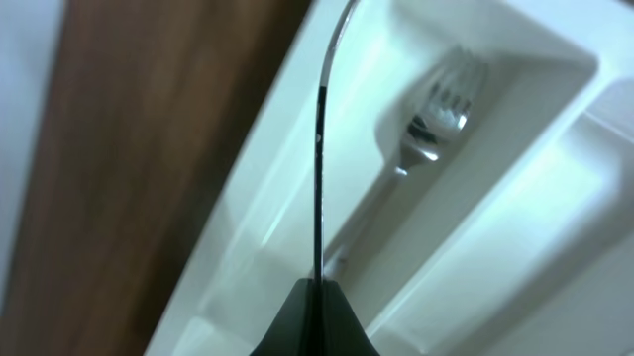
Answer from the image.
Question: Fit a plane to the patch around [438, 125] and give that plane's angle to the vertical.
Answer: 89 deg

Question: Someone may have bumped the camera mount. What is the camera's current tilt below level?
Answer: 67 deg

